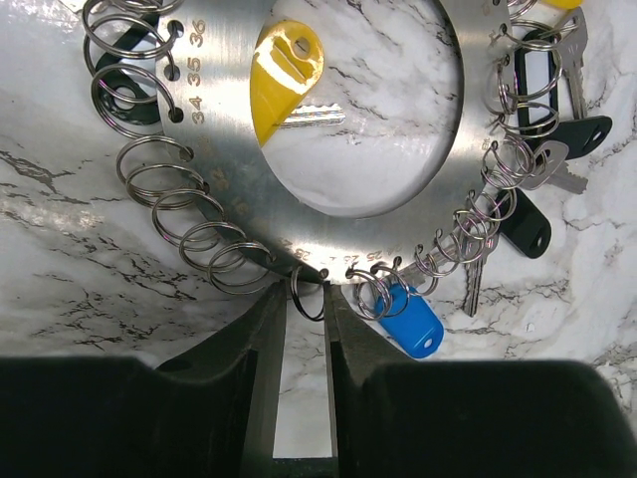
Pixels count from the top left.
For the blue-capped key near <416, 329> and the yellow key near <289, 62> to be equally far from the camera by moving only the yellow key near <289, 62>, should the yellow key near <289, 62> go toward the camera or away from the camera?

away from the camera

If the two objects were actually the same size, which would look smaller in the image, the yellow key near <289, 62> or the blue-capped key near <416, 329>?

the blue-capped key

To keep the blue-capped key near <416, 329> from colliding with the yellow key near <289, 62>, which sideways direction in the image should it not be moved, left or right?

left

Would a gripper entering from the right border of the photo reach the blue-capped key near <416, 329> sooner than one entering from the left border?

yes

